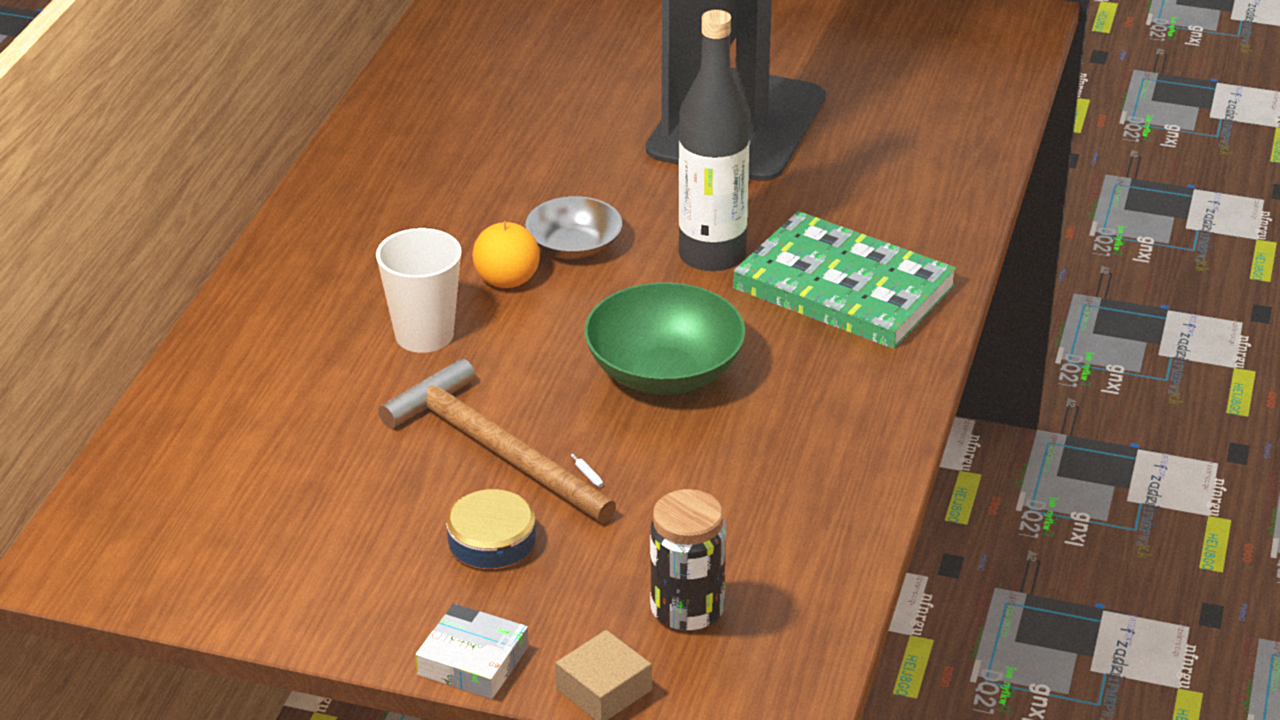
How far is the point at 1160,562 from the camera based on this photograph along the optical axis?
346.3cm

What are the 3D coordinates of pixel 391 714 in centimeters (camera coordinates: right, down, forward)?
(-32.1, 45.8, 323.8)

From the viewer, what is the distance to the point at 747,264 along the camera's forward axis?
108.49 inches

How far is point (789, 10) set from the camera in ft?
10.65

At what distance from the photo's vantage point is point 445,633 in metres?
2.29

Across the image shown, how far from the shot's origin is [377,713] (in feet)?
10.63

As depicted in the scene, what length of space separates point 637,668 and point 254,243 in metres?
0.84

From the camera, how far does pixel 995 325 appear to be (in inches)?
141.85

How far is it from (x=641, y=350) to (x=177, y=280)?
507mm

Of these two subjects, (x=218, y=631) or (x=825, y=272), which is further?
(x=825, y=272)

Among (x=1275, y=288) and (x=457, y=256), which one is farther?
(x=1275, y=288)

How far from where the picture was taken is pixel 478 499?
95.56 inches

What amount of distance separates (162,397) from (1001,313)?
55.61 inches

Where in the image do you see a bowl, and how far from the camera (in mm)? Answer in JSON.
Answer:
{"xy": [574, 227], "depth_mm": 2847}

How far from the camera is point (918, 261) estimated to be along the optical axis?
9.052ft

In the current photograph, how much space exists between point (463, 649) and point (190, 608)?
10.92 inches

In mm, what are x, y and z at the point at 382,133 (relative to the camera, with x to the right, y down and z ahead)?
(-310, -273, 3016)

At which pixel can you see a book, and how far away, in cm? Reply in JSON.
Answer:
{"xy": [845, 279], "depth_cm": 273.3}

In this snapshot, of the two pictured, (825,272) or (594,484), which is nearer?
(594,484)
